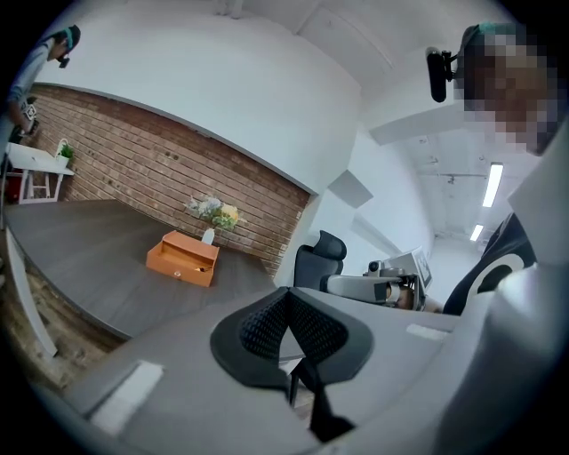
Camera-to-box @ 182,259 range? About 477mm
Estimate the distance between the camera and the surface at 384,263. About 189mm
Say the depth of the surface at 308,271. About 842mm
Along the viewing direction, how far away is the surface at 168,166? About 683mm
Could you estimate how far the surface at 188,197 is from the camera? About 779mm
